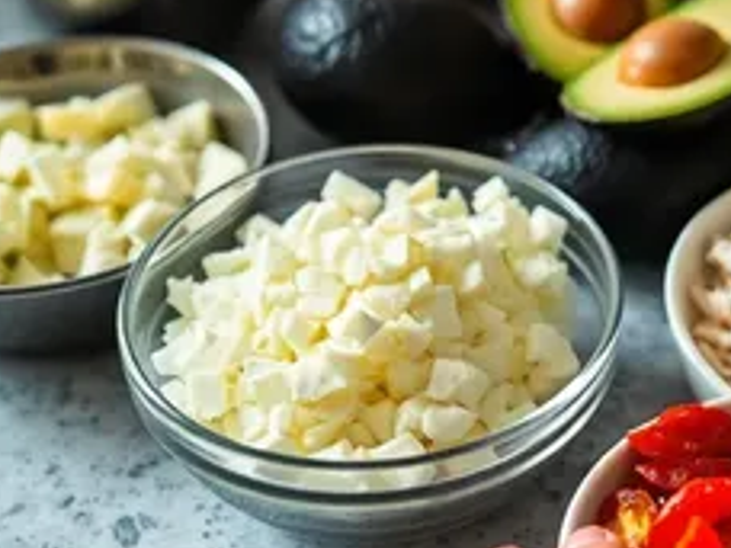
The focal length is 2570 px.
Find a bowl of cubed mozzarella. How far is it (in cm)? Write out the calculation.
Position in the image: (370, 338)
Opposite edges: (126, 370), (620, 306)
Apparent span = sqrt((620 - 126)^2 + (370 - 306)^2) = 498 px
Real span: about 13.2 cm
Distance from the camera = focal length * real span / apparent span = 2570 * 13.2 / 498 = 68.1 cm
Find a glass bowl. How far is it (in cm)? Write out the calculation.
Position in the image: (402, 479)
Opposite edges: (120, 350), (613, 363)
Apparent span = sqrt((613 - 120)^2 + (363 - 350)^2) = 493 px
Real span: about 12.7 cm
Distance from the camera = focal length * real span / apparent span = 2570 * 12.7 / 493 = 66.2 cm
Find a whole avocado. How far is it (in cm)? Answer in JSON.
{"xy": [658, 165], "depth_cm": 75.9}
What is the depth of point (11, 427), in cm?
72.1
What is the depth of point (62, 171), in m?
0.753
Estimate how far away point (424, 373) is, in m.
0.673
